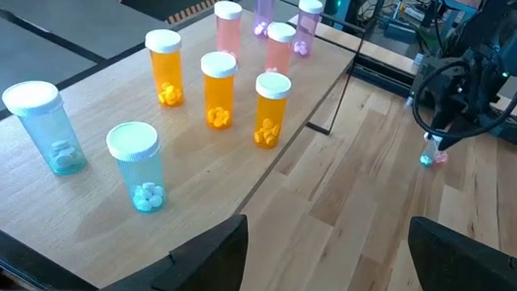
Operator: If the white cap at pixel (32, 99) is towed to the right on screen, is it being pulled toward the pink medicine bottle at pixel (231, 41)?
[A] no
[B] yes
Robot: B
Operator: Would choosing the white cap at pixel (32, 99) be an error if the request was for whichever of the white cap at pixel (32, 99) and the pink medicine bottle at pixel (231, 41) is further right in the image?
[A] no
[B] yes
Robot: B
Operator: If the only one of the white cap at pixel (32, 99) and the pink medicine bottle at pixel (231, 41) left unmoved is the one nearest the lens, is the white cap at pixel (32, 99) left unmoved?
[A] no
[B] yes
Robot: B
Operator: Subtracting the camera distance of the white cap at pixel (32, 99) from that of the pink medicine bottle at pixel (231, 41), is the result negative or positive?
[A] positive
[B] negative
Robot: A
